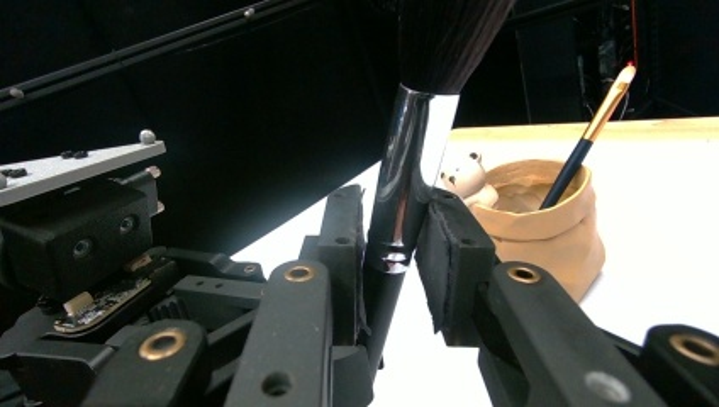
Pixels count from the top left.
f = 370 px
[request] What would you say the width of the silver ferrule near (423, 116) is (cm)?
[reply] 1.2 centimeters
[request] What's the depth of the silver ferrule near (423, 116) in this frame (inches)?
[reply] 3.1 inches
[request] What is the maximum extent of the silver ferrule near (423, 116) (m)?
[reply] 0.043 meters
